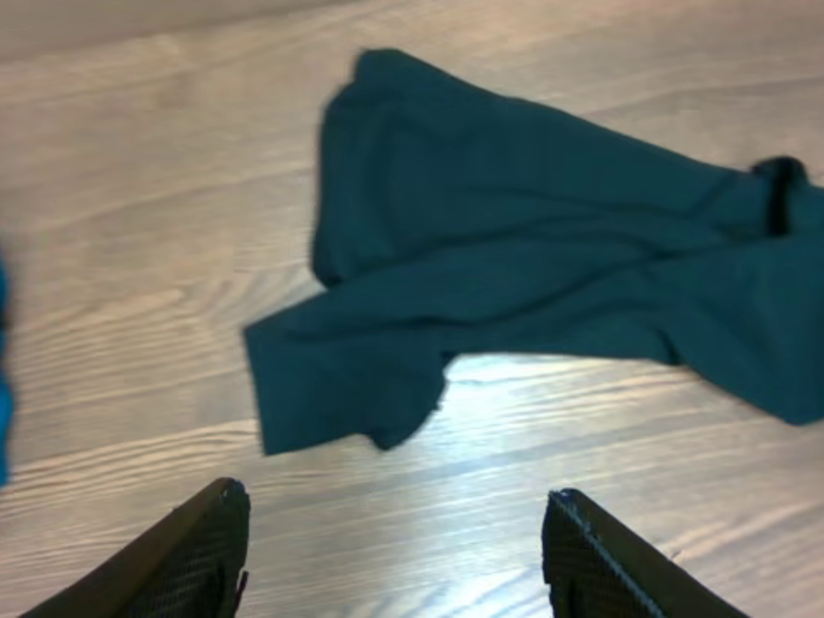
Find: distance between gripper tips and the cloth at pixel column 526, row 234. No need to be exact. Answer: Approx. 43 cm.
